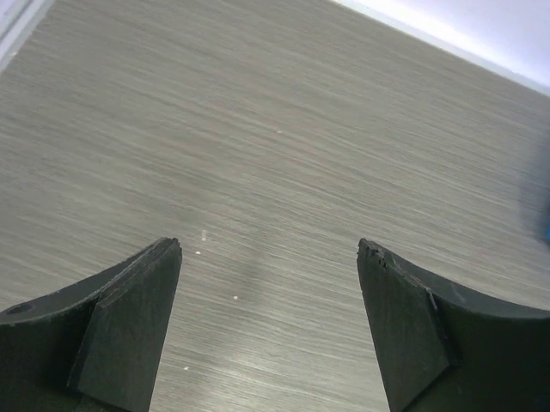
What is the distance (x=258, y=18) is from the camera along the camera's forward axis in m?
0.422

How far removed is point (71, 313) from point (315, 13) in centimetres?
47.9

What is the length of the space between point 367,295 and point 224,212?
0.223 m

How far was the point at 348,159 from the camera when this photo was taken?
388 millimetres

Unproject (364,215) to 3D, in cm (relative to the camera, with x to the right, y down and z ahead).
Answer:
(9.8, 0.9, 37.1)

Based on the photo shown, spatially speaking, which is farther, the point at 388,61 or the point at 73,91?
the point at 388,61

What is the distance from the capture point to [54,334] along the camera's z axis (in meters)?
0.064

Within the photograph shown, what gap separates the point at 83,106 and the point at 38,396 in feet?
1.124

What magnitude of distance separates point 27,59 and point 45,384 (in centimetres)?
39.4

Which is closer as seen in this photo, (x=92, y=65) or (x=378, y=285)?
(x=378, y=285)

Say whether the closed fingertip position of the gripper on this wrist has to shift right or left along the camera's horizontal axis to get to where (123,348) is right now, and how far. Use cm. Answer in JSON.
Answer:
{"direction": "left", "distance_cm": 3.9}

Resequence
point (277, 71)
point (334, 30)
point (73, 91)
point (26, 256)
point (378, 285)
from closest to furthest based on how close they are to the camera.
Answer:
point (378, 285)
point (26, 256)
point (73, 91)
point (277, 71)
point (334, 30)

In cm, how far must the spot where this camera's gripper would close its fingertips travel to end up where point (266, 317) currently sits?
18.8

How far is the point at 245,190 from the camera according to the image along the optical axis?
0.349m

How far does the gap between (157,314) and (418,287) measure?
88mm

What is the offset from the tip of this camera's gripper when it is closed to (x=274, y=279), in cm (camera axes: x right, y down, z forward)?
(0.2, 5.2, 18.0)

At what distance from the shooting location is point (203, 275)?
316 millimetres

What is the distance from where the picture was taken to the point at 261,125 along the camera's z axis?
1.235ft

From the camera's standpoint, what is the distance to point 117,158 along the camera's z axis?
0.330 m

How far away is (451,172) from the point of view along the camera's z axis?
1.364 feet

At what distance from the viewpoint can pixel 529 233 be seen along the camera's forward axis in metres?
0.415

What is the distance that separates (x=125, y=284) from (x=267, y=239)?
248 mm

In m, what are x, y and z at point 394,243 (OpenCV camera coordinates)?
(0.131, 0.039, 0.369)

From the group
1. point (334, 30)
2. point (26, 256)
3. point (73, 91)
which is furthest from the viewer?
point (334, 30)

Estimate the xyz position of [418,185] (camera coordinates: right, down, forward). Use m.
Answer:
(0.169, -0.026, 0.399)

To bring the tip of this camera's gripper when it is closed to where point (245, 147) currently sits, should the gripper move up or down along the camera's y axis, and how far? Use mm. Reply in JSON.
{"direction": "up", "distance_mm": 84}

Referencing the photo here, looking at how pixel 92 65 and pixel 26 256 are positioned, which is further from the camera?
pixel 92 65
